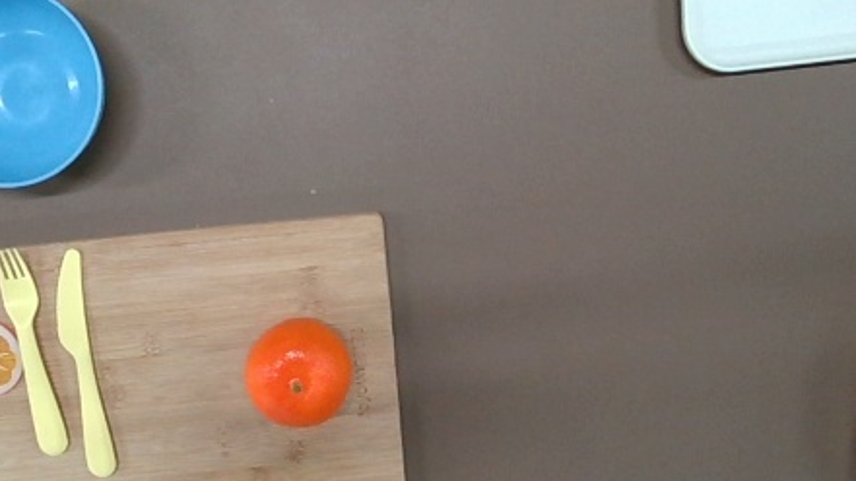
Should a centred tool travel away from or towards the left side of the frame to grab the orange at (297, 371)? towards
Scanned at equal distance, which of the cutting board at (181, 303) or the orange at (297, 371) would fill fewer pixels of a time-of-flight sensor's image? the orange
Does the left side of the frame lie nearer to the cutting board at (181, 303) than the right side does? yes
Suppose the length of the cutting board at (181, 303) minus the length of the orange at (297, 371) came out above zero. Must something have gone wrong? no
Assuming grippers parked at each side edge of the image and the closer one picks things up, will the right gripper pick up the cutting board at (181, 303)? no
